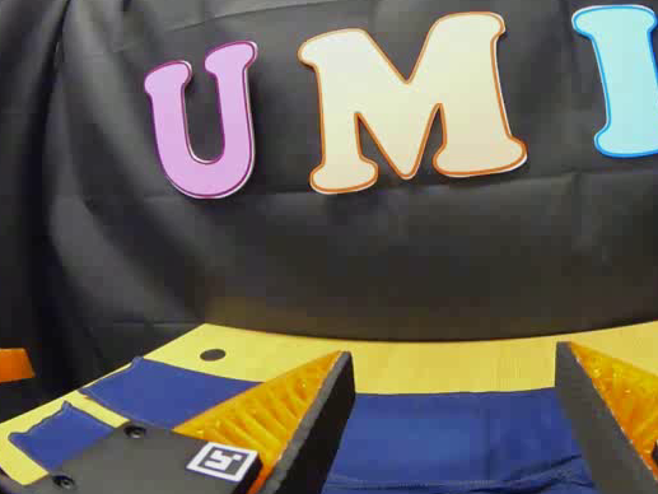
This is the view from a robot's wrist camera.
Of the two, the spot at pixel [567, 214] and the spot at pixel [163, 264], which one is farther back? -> the spot at pixel [163, 264]
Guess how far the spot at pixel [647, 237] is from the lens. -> ~0.629 m
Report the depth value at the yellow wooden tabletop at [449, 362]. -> ~0.684 m
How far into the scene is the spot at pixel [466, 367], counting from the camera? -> ~0.657 m
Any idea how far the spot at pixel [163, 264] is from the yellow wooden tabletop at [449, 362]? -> ~0.711 m
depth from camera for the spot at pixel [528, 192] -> ~0.686 m
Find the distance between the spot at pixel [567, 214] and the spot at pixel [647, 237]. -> ~0.185 m
